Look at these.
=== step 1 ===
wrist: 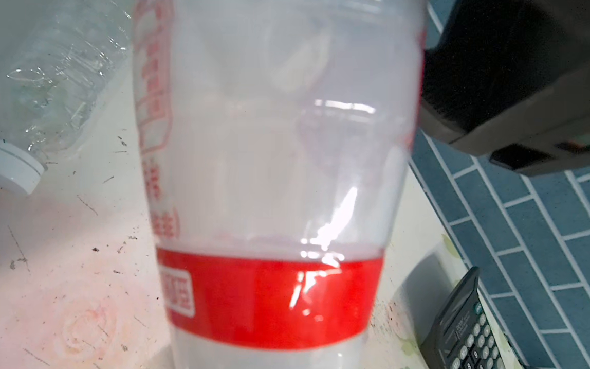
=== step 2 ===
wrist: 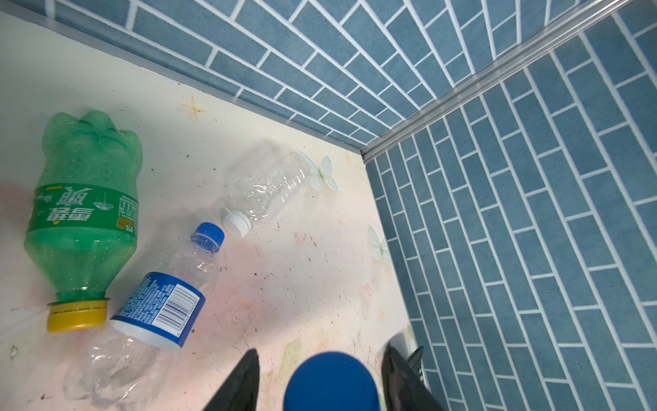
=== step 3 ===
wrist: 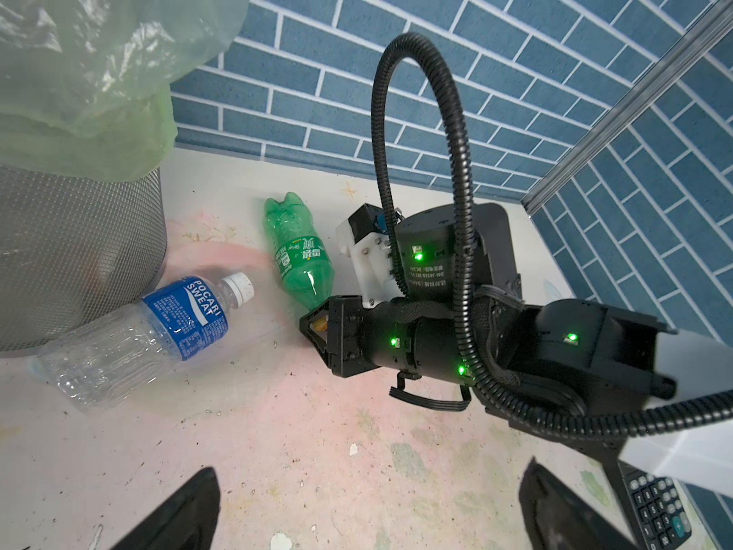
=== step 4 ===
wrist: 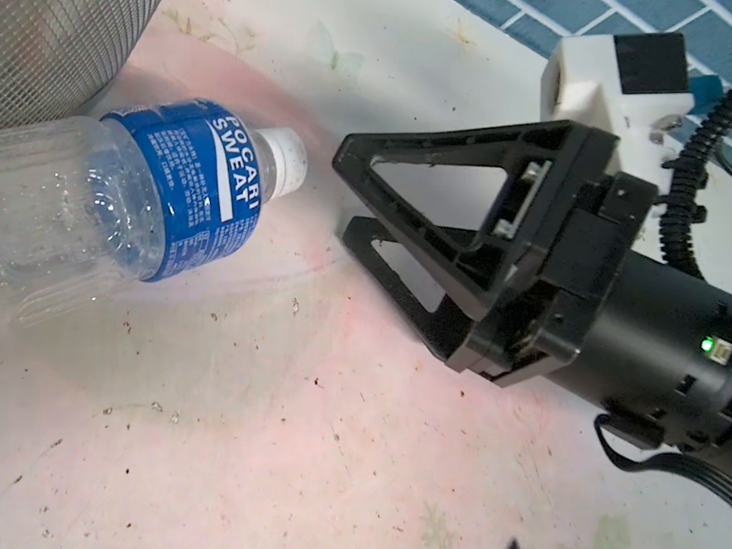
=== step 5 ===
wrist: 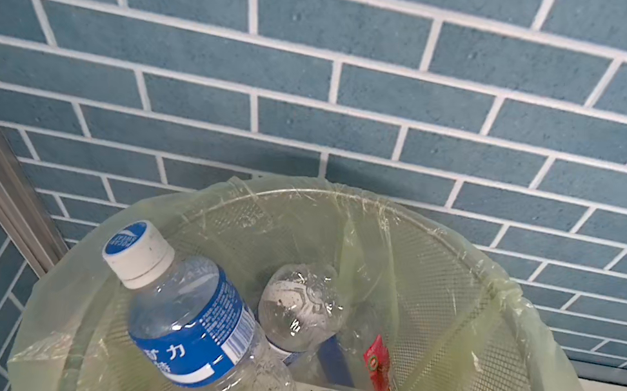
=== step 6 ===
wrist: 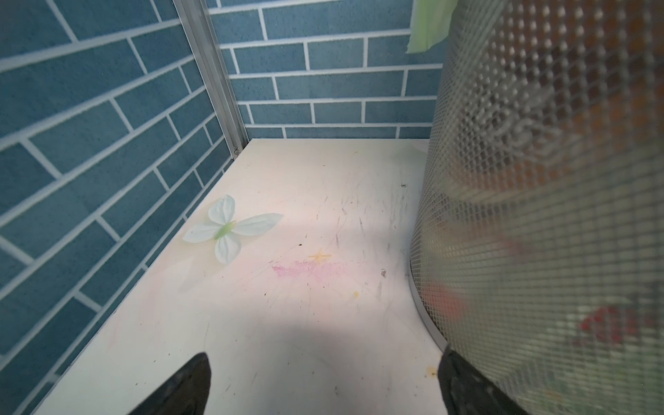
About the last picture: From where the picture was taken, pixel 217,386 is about 173 mm away.
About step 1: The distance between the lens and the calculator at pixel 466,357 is 387 mm.
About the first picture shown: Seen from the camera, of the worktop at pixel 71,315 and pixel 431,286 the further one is pixel 431,286.
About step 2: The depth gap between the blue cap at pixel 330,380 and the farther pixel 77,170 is 79 mm.
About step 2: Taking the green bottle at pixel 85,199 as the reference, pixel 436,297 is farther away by 442 mm.
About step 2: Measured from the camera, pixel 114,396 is 191 mm away.
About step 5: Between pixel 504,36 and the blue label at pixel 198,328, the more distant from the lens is pixel 504,36.
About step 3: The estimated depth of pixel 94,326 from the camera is 243 mm.
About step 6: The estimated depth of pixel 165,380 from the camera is 180 mm.
